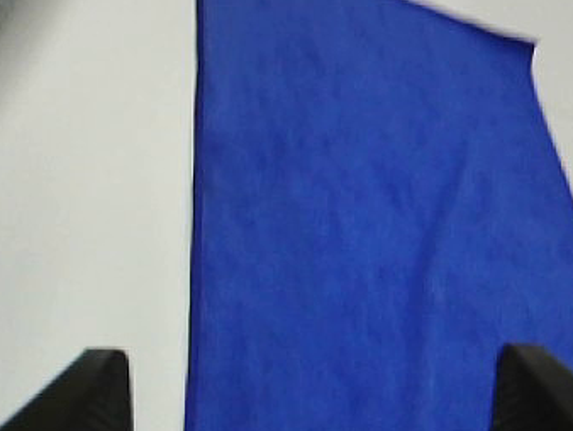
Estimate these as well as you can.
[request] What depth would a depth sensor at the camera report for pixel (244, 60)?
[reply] Around 58.8 cm
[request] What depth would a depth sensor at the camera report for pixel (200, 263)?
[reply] Around 46.7 cm
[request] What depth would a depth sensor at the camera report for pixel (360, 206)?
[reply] Around 55.8 cm
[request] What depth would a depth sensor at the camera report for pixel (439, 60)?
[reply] Around 71.6 cm
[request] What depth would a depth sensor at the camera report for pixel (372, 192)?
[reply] Around 57.2 cm
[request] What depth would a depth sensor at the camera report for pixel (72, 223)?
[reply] Around 44.4 cm
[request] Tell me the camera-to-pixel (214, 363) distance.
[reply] Around 43.4 cm
